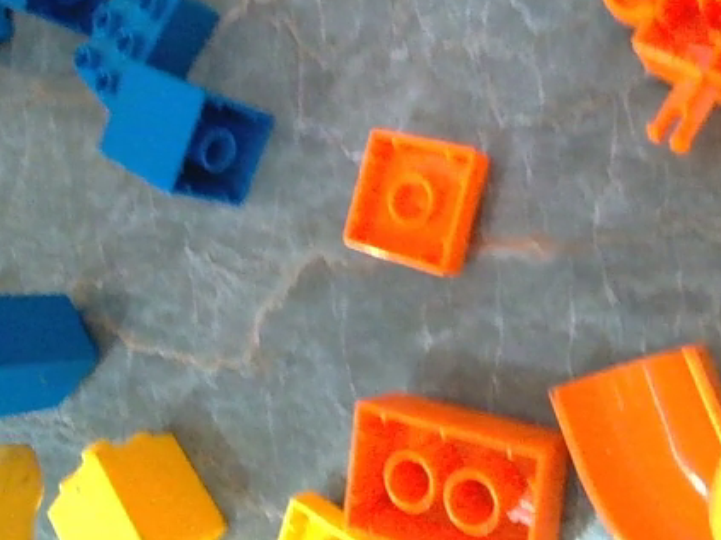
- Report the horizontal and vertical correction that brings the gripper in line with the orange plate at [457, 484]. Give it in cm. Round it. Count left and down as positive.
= -2, +5
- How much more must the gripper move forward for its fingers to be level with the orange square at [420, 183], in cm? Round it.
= 9
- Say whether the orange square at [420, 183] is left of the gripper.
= No
